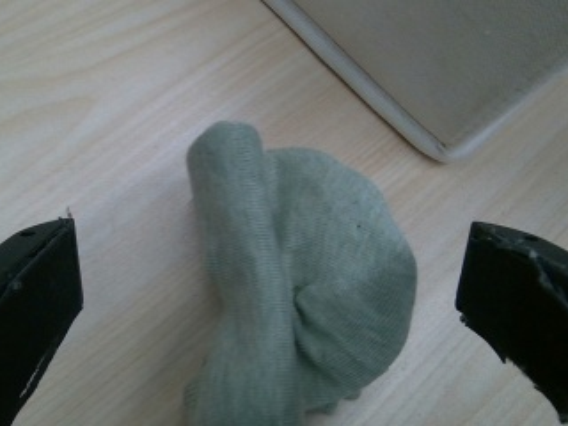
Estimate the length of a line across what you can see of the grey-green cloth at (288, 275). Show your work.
True size ≈ 5.5 cm
Endpoints: (210, 274), (414, 277)
Size in pixels = √((414 − 210)² + (277 − 274)²) = 204 px
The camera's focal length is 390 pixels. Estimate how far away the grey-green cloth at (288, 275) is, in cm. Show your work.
Distance = focal length × true size ÷ size in pixels = 390 × 5.5 ÷ 204 = 10.5 cm
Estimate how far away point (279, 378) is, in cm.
9.2
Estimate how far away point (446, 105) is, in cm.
13.8
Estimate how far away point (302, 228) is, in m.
0.110
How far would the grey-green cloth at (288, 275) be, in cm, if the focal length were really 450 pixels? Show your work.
Distance = focal length × true size ÷ size in pixels = 450 × 5.5 ÷ 204 = 12.1 cm
